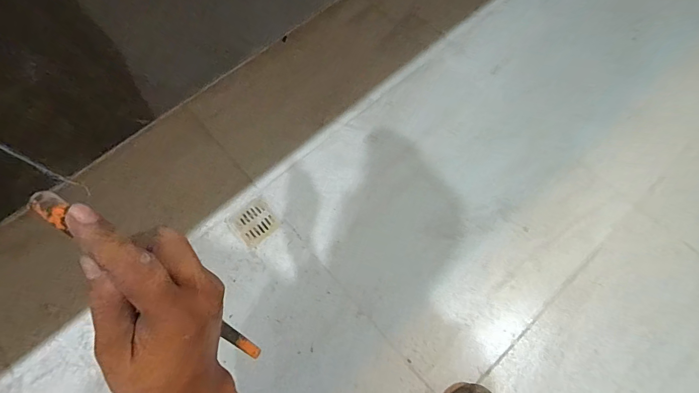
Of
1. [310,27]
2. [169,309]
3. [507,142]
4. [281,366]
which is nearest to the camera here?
[169,309]

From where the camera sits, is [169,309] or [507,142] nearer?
[169,309]

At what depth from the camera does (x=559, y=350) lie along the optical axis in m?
0.682

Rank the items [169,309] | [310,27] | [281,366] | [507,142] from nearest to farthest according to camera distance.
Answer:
1. [169,309]
2. [281,366]
3. [507,142]
4. [310,27]

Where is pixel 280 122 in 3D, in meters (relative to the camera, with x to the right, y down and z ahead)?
(-0.178, -0.191, 0.916)

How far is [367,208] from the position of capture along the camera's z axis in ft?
2.651

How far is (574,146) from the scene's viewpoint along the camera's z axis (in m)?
0.809

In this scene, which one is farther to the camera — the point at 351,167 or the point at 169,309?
the point at 351,167

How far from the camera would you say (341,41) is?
37.82 inches

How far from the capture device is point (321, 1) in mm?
974

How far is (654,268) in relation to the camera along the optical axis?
2.198 ft

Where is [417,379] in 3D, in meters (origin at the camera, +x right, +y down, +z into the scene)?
(0.129, 0.349, 0.676)

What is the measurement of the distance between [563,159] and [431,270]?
39.9 centimetres

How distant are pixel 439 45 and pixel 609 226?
602 mm

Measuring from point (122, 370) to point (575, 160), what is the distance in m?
0.889

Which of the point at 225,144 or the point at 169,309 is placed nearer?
the point at 169,309

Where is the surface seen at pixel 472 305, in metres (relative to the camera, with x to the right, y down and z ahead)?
(0.251, 0.223, 0.724)

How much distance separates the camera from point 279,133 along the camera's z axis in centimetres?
91.2

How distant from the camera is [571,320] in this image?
0.697 m

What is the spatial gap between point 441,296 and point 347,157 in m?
0.380

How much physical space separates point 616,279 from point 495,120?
1.393 feet

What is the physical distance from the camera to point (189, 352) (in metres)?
0.209

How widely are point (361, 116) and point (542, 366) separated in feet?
2.163
